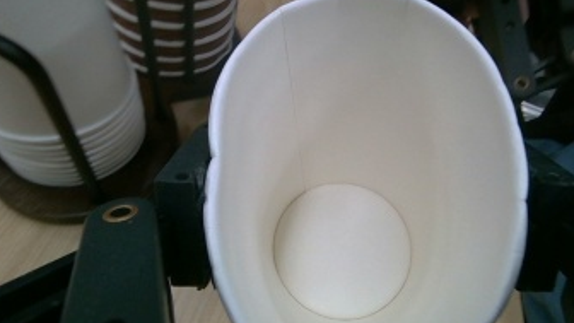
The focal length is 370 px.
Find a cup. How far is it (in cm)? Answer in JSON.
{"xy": [366, 144], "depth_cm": 11.9}
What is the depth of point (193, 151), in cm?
8.0
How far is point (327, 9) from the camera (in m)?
0.086
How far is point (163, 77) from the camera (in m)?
0.261
